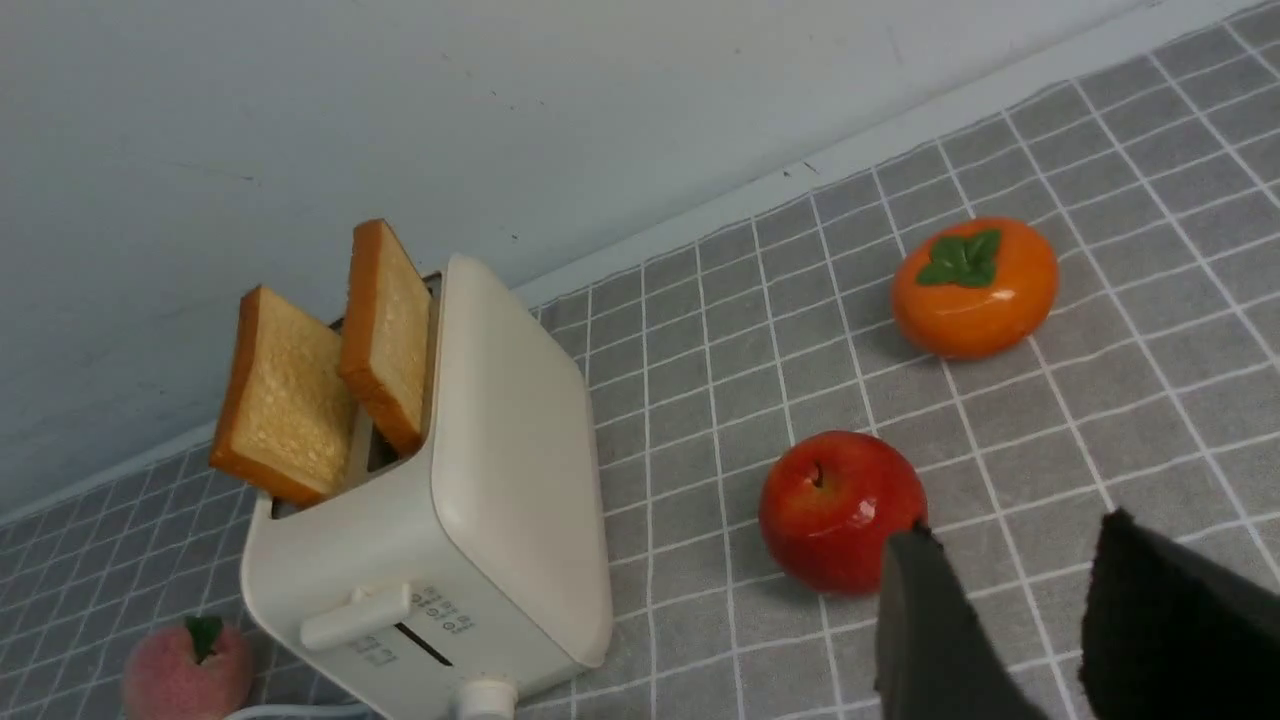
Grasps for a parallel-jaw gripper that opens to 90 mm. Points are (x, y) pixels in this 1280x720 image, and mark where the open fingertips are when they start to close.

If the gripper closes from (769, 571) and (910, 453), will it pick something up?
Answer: Yes

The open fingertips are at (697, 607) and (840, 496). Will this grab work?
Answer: No

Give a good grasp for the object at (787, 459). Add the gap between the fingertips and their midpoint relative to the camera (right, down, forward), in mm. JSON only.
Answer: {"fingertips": [[762, 559], [924, 466]], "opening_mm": 90, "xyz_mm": [89, 66, 439]}

